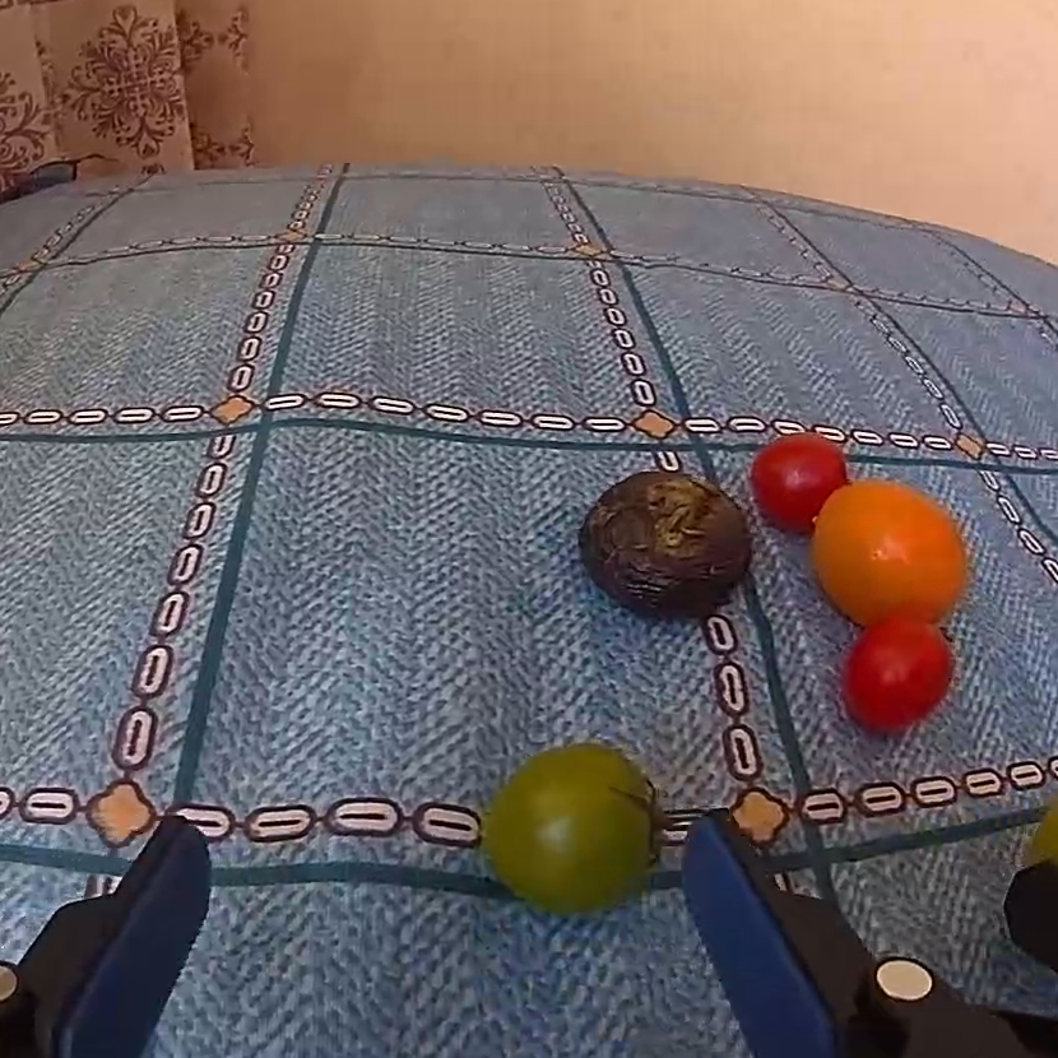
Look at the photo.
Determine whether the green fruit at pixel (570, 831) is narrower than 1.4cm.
No.

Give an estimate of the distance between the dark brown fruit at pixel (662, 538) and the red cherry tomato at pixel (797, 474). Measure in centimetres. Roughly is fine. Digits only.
5

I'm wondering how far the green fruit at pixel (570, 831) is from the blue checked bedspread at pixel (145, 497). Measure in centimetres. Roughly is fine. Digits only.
14

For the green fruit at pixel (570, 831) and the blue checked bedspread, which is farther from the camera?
blue checked bedspread

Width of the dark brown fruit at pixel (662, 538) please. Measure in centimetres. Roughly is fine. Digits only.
4

